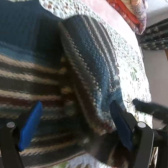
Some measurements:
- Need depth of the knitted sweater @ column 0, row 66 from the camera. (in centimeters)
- Roughly 11.1 cm.
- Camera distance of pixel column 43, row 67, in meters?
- Roughly 0.161 m.
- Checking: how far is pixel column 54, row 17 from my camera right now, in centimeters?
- Roughly 20.7 cm.
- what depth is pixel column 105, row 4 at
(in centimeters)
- Roughly 52.0 cm.
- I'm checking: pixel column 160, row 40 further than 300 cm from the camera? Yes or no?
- No.
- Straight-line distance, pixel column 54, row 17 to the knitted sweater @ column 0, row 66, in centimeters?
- Roughly 15.9 cm.
